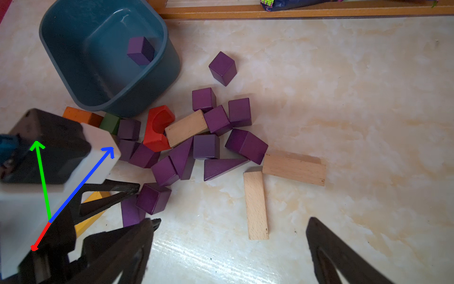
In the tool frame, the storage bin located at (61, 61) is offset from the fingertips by 27 cm to the left, 8 cm up and 21 cm forward.
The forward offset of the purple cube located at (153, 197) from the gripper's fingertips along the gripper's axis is 9 cm.
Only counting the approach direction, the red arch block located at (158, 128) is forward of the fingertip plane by 16 cm.
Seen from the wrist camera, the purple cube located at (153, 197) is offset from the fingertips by 10 cm to the left.
